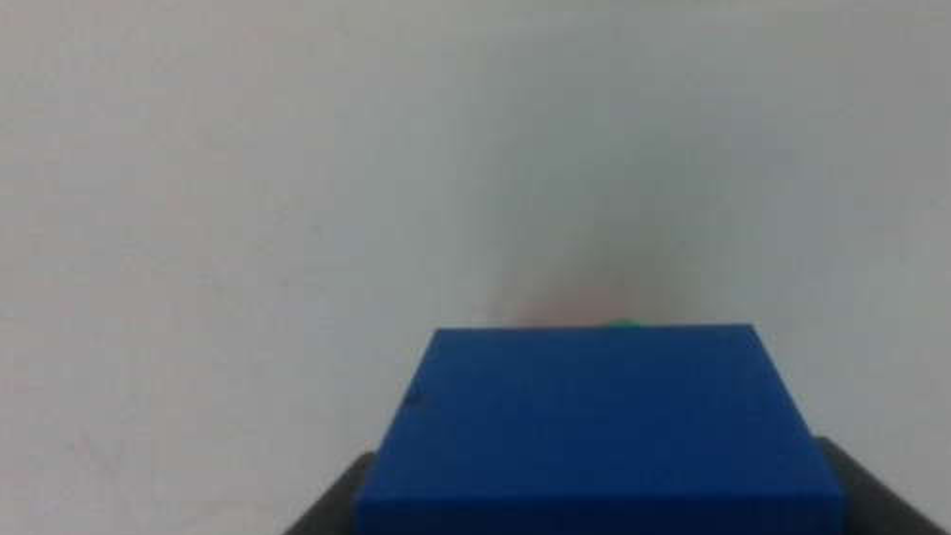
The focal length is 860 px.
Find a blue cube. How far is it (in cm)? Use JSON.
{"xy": [602, 501], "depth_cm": 8.6}
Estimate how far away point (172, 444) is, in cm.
26.9
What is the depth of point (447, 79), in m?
0.270
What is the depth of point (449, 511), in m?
0.084
